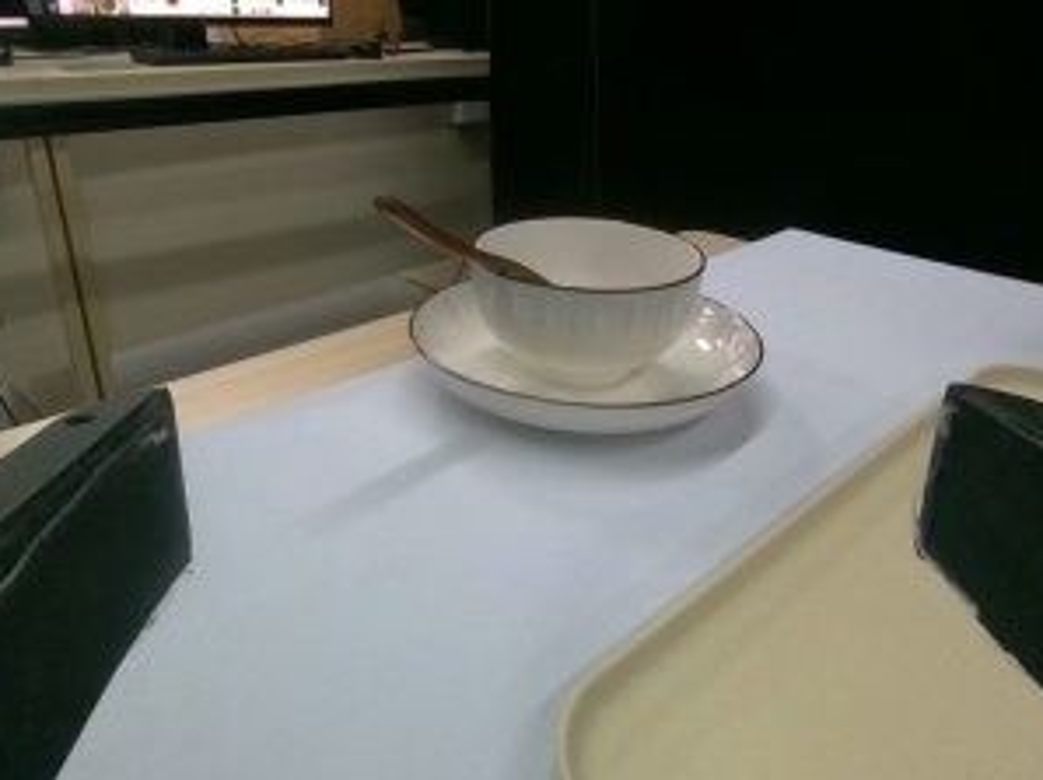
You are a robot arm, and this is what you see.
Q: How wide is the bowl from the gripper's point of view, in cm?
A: Around 10.3 centimetres
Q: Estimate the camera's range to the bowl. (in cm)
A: Around 33.7 centimetres
